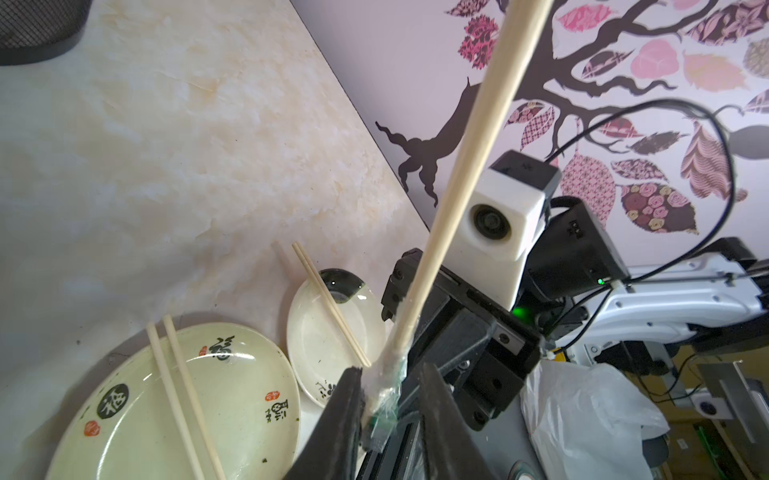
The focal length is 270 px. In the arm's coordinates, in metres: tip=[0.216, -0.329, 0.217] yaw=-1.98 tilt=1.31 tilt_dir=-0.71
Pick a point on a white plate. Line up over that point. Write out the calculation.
White plate: at (121, 441)
Where the gripper would land: (197, 429)
Error right in the picture ≈ -0.036 m
Error up in the picture ≈ -0.007 m
Picture right, in the arm's axes = (cos(yaw), sin(yaw)) = (cos(-1.98), sin(-1.98)) = (-0.398, -0.917)
Picture up, in the arm's axes = (-sin(yaw), cos(yaw)) = (0.917, -0.398)
Move = error right × picture right + error up × picture up = -0.036 × (-0.398, -0.917) + (-0.007) × (0.917, -0.398) = (0.008, 0.036) m
Goal = tip + move = (0.216, -0.329) + (0.008, 0.036) = (0.224, -0.293) m
Length of the move = √(0.008² + 0.036²) = 0.037 m
Lined up before the move (within 0.02 m)? 0.037 ≥ 0.02, so no
